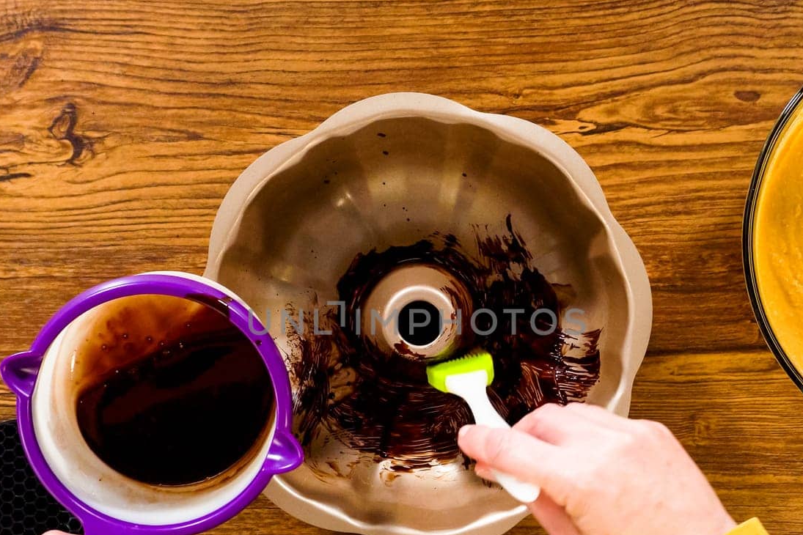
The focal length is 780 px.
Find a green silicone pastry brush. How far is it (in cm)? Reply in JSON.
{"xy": [477, 398], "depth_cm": 43.0}
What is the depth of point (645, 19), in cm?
51.8
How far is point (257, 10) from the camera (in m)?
0.52
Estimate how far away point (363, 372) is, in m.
0.51
